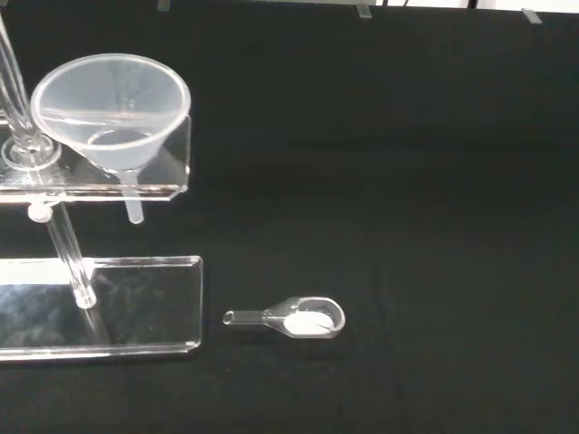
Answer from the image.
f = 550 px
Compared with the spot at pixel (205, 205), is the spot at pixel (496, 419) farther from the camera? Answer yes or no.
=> No
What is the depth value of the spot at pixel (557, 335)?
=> 0.515 metres
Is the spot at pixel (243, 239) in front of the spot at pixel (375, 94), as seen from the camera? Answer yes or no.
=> Yes
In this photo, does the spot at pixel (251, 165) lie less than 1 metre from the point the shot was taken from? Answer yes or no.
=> Yes
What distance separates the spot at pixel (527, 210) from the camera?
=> 0.620 metres
